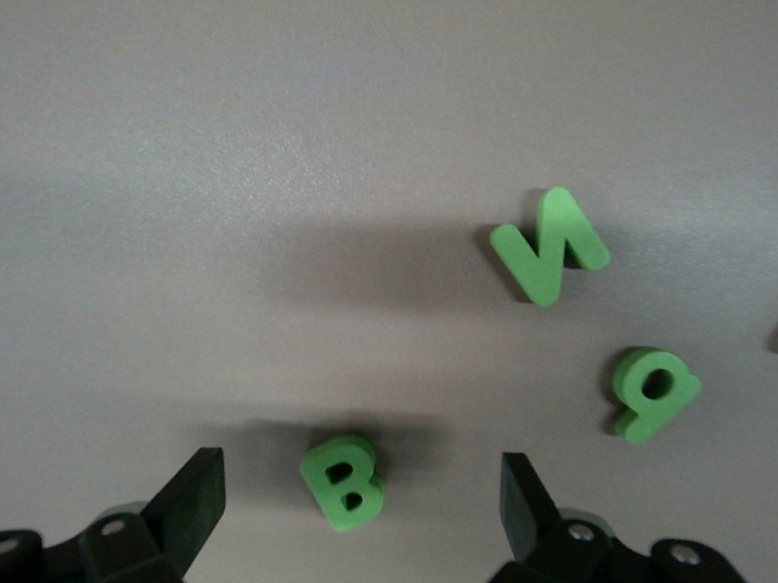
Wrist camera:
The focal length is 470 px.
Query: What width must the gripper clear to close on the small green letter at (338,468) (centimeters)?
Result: Roughly 2.4cm.
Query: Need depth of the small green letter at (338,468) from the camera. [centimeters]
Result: Roughly 17.2cm.
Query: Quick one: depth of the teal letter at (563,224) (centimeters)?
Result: Roughly 15.6cm.
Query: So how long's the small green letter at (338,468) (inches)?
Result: Roughly 1.3in.
